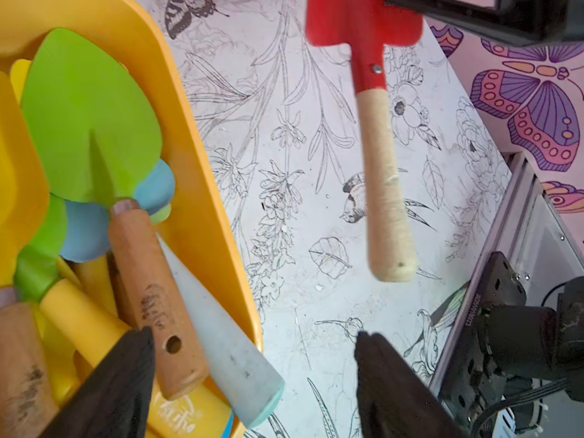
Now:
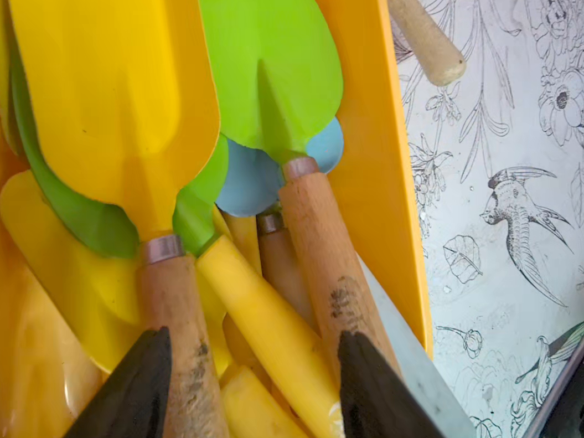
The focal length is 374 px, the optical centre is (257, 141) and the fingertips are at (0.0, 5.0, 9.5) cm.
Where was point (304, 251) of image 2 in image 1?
[124, 274]
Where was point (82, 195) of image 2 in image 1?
out of view
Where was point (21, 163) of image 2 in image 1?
out of view
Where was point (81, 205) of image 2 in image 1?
out of view
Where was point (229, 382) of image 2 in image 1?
[70, 400]
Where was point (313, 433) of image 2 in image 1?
[149, 425]
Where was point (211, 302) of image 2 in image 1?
[53, 336]
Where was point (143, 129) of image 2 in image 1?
out of view
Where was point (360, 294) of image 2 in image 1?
[164, 295]
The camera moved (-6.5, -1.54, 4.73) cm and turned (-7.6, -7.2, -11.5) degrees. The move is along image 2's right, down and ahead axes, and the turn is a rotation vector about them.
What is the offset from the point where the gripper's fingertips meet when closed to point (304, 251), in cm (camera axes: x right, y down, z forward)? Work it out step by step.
Same point in image 1: (124, 274)
Lens distortion: small
With the camera's turn undone = (124, 274) rotated by (7.6, 7.2, 11.5) degrees = (161, 194)
Disparity in x = 161 - 304 = -143 px
Pixels from centre = 161 - 257 = -96 px
Depth = (focal length * move right - pixels from centre * move ahead) / disparity = (374 * (-6.5) - (-96) * 4.73) / (-143) = (-2431 - (-454.08)) / (-143) = -1976.92 / (-143) = 13.8 cm
Right of the camera: about 1.7 cm
Down from the camera: about 3.8 cm
Offset = (right, down, depth) - fingertips = (1.7, 3.8, 13.8) - (0.0, 5.0, 9.5) = (1.7, -1.2, 4.3) cm
Is that point where the fingertips would close? no
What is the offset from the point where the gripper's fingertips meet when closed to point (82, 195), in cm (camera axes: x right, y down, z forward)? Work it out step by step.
Same point in image 1: out of view, so can't triangulate
Depth: about 13.7 cm
Right of the camera: about -6.4 cm
Down from the camera: about 1.8 cm
Offset = (right, down, depth) - fingertips = (-6.4, 1.8, 13.7) - (0.0, 5.0, 9.5) = (-6.4, -3.2, 4.2) cm
Is that point where the fingertips would close? no
